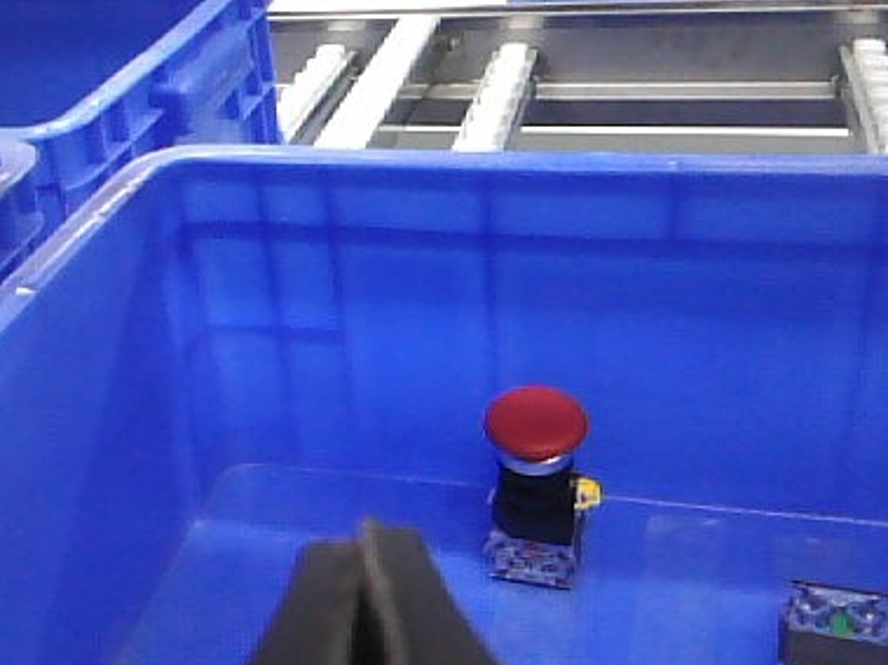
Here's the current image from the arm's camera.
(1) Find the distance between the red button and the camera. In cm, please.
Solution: 41.6 cm
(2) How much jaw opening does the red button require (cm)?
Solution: 3.6 cm
